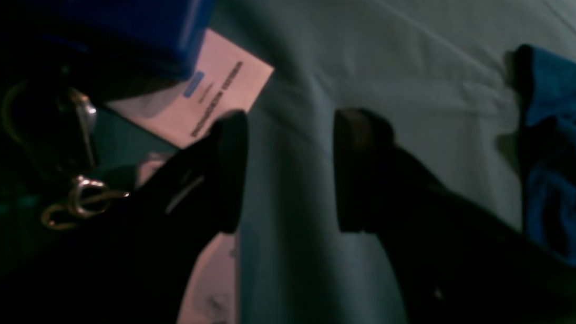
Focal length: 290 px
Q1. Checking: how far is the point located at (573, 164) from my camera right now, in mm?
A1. 220

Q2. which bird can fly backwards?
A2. the hummingbird

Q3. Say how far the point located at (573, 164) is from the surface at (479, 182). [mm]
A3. 95

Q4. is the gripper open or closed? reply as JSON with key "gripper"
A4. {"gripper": "open"}

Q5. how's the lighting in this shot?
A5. It's dim, with the edges and corners falling into deep shadow.

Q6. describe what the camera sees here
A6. A robot gripper's two black fingers over a dull grey-green surface, with some cluttered items along the left and fabric at the right edge.

